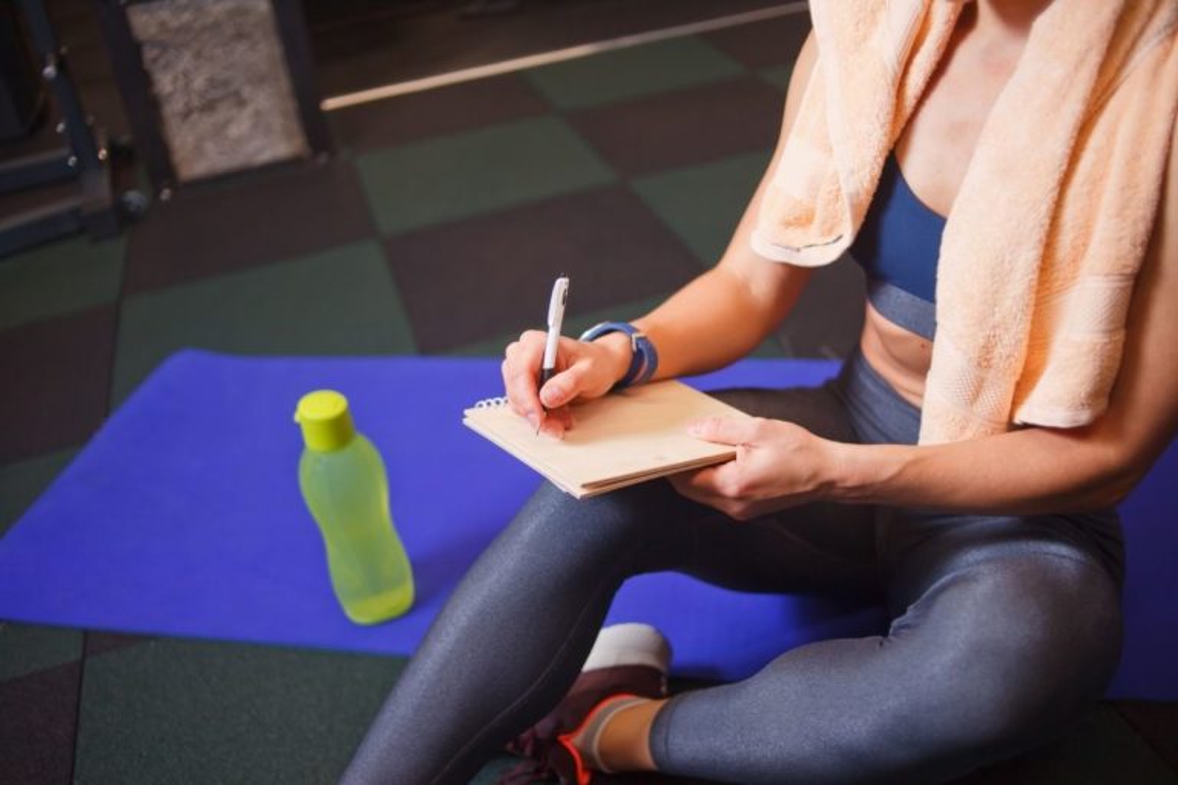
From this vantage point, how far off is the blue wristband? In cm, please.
Depth: 118.2 cm.
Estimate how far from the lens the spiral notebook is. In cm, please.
About 110.9 cm.
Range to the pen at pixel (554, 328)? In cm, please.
110.4 cm from the camera.
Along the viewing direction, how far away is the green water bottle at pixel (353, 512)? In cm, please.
About 140.2 cm.
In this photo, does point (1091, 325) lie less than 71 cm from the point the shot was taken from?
No
